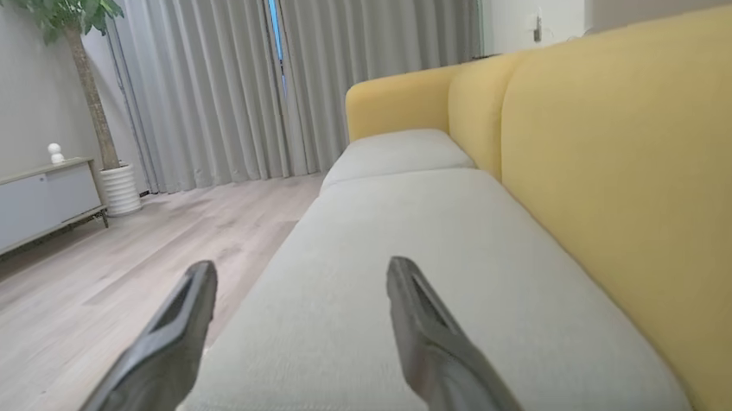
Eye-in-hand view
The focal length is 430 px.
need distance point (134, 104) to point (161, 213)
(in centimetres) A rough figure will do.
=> approximately 128 centimetres
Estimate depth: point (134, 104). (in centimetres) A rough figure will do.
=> approximately 355 centimetres
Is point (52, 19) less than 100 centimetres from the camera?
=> no
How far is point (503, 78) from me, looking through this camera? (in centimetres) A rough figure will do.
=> approximately 141 centimetres
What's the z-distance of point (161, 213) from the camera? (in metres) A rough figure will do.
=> approximately 2.90 metres
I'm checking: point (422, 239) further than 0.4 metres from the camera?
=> yes
